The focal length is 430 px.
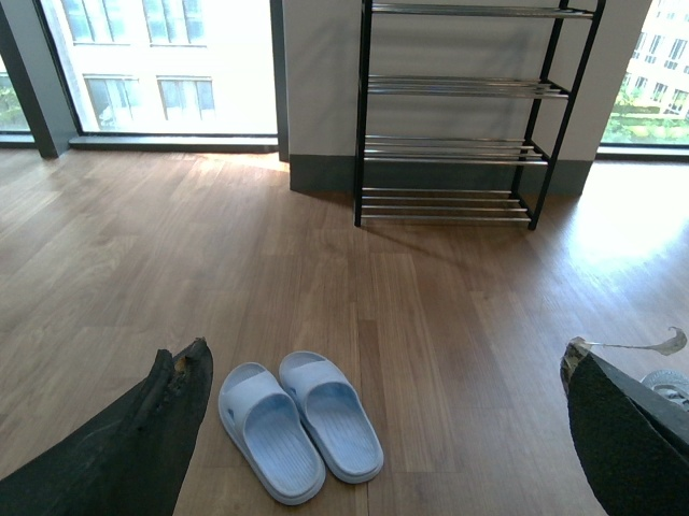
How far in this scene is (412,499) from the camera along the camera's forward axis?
22.54 inches

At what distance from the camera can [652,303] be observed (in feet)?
2.937

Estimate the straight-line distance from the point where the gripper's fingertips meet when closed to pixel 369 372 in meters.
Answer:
0.663

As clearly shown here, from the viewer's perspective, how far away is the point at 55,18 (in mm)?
1487

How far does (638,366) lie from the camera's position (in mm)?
756

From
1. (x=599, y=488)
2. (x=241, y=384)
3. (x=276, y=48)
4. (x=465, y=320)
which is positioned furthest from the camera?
(x=276, y=48)

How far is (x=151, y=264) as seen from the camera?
1.017 meters

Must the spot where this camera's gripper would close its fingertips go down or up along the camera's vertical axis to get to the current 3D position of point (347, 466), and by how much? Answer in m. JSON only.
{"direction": "down", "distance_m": 0.258}

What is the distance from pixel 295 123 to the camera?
4.127ft

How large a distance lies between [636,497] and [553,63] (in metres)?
1.300

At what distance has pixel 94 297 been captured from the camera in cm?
91.1

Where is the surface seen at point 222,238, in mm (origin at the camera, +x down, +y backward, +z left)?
(-68, -1123, 319)

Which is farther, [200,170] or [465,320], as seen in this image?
[200,170]

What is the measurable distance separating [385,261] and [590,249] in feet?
1.734

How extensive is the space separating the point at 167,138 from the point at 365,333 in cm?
132.3

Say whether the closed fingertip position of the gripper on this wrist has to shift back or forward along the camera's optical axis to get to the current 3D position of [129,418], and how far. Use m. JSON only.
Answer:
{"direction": "back", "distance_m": 0.031}

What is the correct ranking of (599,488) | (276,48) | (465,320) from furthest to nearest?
1. (276,48)
2. (465,320)
3. (599,488)

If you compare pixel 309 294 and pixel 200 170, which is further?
pixel 200 170

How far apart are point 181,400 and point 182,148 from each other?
5.811ft

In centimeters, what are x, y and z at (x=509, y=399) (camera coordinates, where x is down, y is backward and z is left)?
(22.2, -69.9, -27.1)

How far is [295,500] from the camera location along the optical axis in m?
0.556

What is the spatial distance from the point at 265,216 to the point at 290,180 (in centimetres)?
19.2

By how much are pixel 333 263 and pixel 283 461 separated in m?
0.515

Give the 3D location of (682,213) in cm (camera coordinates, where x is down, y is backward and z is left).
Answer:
(-15.0, -126.0, -100.0)

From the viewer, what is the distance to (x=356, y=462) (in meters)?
0.596

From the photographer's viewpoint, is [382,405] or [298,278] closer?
[382,405]

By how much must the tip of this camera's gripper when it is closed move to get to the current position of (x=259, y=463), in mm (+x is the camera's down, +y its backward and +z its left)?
(254, -486, 125)
